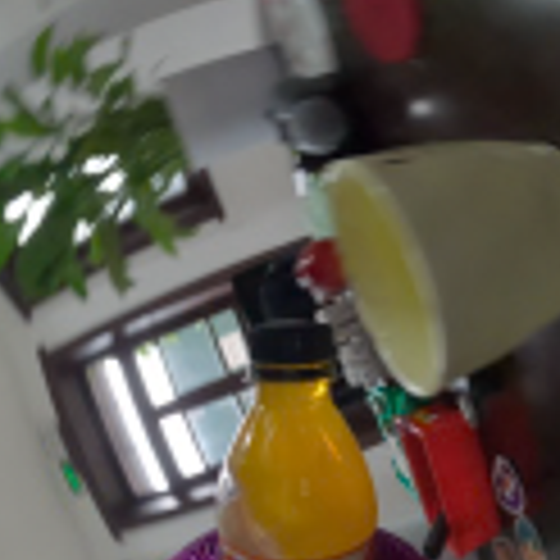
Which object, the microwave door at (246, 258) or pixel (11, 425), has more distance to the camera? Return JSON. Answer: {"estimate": null}
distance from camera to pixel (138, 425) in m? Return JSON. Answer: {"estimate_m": 3.52}
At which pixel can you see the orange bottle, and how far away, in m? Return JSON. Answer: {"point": [302, 498], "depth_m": 0.09}
